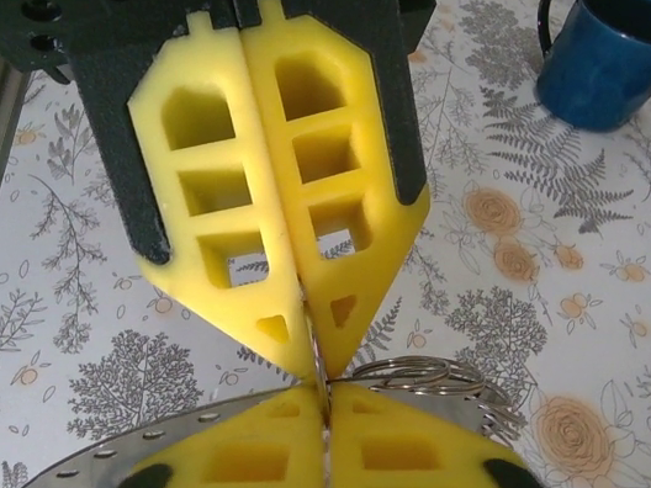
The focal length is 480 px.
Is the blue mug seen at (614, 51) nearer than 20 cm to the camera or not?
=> no
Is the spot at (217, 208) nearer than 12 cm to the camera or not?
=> yes
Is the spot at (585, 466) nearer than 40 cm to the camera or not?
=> yes
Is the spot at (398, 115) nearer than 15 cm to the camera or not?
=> yes
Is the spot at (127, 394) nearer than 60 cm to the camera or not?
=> yes
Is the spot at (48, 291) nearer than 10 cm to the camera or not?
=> no
